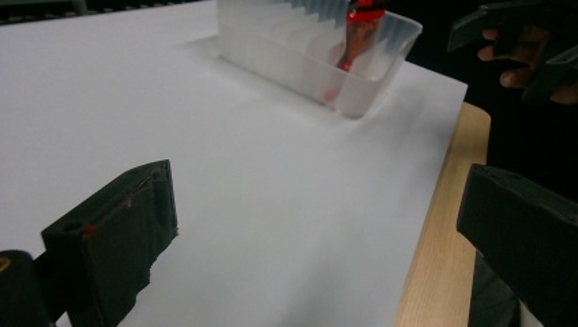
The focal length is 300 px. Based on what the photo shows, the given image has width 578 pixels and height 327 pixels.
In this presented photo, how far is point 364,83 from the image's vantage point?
30.6 centimetres

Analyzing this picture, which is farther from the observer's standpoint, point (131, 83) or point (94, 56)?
point (94, 56)

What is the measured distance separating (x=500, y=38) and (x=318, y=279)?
281mm

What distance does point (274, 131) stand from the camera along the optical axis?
292 mm

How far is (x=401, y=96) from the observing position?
0.415m

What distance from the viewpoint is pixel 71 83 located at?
0.935 ft

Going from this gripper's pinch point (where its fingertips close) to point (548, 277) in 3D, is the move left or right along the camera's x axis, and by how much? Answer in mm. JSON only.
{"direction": "right", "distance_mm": 38}

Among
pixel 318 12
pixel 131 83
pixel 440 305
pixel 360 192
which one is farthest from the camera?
pixel 318 12

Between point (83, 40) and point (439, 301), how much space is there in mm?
462

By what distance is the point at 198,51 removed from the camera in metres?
0.395

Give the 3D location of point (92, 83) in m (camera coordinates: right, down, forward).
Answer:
(-0.195, -0.079, 0.292)

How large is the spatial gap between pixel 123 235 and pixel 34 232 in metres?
0.153

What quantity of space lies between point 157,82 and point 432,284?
0.320 metres

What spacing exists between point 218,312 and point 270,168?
4.81 inches

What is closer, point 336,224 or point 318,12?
point 336,224

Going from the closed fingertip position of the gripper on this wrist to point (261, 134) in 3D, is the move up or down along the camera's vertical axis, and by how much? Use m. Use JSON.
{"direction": "up", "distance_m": 0.034}

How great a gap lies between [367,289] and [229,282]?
8.5 cm

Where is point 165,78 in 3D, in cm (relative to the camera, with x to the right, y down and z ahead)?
(-13.6, -9.4, 32.7)

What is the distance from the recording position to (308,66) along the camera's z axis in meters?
0.324

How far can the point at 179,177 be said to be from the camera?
8.73 inches

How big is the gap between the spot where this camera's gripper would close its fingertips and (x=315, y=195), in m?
0.126

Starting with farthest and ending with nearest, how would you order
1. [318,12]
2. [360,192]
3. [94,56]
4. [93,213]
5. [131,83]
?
[318,12] > [94,56] > [131,83] > [360,192] > [93,213]

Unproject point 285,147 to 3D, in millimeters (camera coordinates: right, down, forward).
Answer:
(-2, -14, 275)

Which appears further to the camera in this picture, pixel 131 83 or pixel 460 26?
pixel 131 83

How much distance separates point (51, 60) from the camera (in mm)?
310

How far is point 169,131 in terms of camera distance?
0.855ft

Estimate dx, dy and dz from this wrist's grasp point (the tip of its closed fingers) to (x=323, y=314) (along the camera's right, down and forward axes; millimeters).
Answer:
(10, 79, 54)
